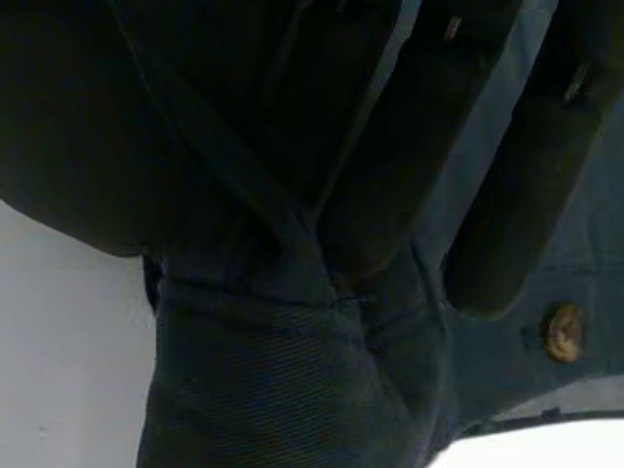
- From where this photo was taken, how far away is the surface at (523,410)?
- Approx. 22.2 cm
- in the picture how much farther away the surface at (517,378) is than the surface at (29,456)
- Approx. 6.8 cm
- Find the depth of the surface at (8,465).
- Approx. 14.7 cm
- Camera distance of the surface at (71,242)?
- Approx. 16.6 cm
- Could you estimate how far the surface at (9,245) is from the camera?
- Approx. 15.9 cm
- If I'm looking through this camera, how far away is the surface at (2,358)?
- Approx. 15.2 cm
